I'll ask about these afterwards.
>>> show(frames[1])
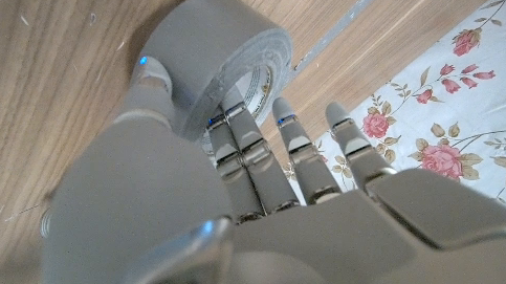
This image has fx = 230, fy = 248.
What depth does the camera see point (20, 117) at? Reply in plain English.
From the lens, point (20, 117) is about 17.7 cm away.
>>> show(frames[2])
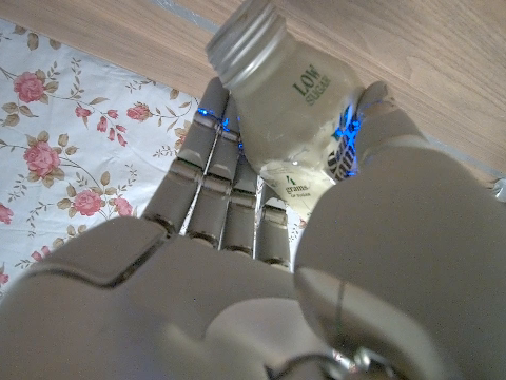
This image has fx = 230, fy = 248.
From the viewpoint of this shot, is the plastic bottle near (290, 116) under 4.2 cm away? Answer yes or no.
no
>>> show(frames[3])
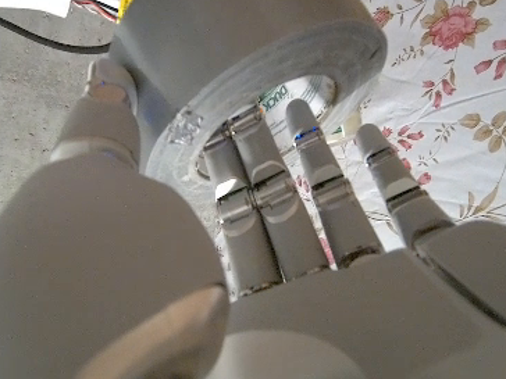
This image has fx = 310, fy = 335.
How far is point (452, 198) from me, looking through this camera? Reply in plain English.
The camera is separated from point (452, 198) by 43.7 cm.
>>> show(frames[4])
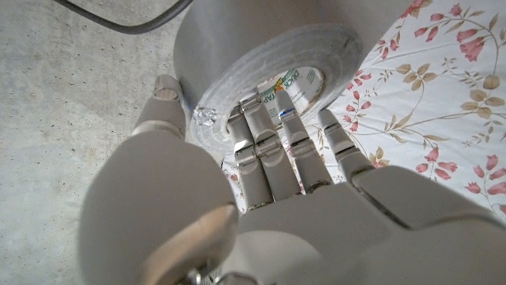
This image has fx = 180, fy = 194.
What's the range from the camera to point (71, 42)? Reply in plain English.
Looking through the camera, point (71, 42) is about 63.7 cm away.
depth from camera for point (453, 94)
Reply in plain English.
In camera coordinates, point (453, 94) has a depth of 33.7 cm.
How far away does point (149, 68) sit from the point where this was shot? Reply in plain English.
Point (149, 68) sits 78.9 cm from the camera.
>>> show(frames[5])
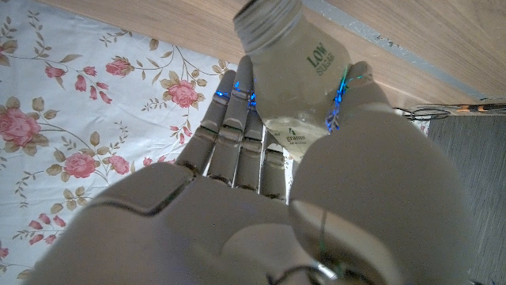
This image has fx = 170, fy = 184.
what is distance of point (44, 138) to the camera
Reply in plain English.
The image puts point (44, 138) at a depth of 32.3 cm.
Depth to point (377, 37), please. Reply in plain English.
Measured from the camera, point (377, 37) is 21.8 cm away.
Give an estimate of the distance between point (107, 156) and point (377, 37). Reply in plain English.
The direct distance between point (107, 156) and point (377, 37) works out to 49.5 cm.
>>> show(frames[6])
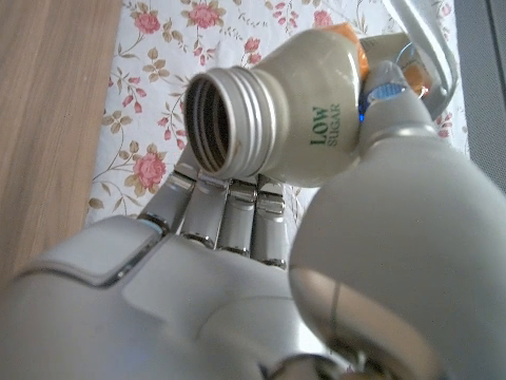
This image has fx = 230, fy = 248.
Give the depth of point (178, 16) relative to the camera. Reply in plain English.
The distance from the camera to point (178, 16) is 43.4 cm.
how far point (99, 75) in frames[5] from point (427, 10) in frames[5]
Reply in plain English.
In the real scene, point (99, 75) in frames[5] and point (427, 10) in frames[5] are separated by 48.5 cm, point to point.
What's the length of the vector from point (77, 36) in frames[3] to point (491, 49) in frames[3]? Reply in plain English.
Measured point to point, point (77, 36) in frames[3] and point (491, 49) in frames[3] are 93.7 cm apart.
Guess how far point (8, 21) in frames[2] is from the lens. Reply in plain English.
The camera is separated from point (8, 21) in frames[2] by 36.7 cm.
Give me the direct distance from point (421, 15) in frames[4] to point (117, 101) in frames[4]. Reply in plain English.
The distance from point (421, 15) in frames[4] to point (117, 101) in frames[4] is 96.6 cm.
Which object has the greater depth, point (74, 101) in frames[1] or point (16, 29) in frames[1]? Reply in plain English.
Comparing point (16, 29) in frames[1] and point (74, 101) in frames[1], the more distant object is point (74, 101) in frames[1].
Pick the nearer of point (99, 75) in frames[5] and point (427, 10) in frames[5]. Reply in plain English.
When point (99, 75) in frames[5] and point (427, 10) in frames[5] are compared by distance to the camera, the closer is point (427, 10) in frames[5].
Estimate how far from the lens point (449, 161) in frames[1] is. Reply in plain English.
Point (449, 161) in frames[1] sits 38.8 cm from the camera.
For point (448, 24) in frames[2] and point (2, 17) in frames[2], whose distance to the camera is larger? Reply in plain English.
Ranking point (448, 24) in frames[2] and point (2, 17) in frames[2] by depth, the farther comes out as point (2, 17) in frames[2].
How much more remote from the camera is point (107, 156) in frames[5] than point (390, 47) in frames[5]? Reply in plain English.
The camera's distance to point (107, 156) in frames[5] is greater than its distance to point (390, 47) in frames[5] by 12.5 cm.
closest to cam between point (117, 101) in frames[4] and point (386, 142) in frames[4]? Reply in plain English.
Between point (117, 101) in frames[4] and point (386, 142) in frames[4], the one more in the foreground is point (386, 142) in frames[4].
